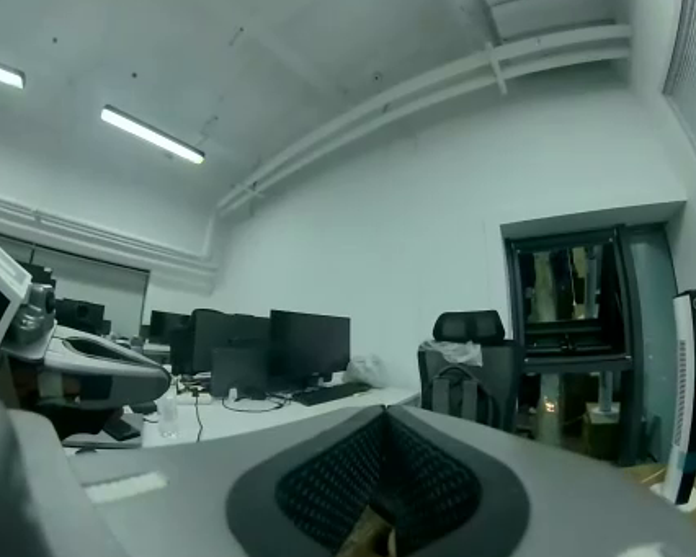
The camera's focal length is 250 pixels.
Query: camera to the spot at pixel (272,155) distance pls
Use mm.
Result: About 2965 mm.
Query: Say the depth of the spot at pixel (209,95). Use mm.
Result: About 2113 mm.
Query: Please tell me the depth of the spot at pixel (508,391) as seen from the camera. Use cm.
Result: About 85.0 cm.
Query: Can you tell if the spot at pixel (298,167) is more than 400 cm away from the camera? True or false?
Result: False.
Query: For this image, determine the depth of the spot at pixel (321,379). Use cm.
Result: About 150.9 cm.
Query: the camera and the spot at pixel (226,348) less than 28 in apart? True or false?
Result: False.
